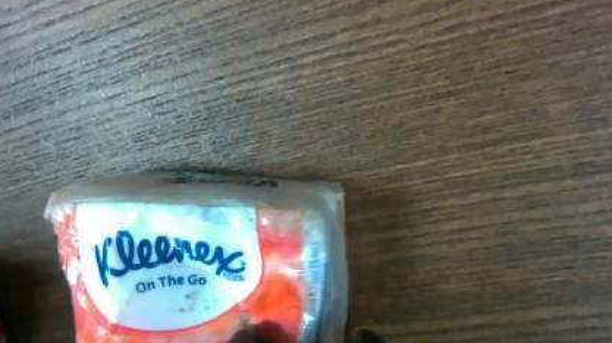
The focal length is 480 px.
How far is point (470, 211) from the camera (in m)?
0.093
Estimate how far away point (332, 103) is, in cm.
9.7
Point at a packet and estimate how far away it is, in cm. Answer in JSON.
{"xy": [201, 252], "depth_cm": 8.7}
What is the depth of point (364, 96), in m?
0.095
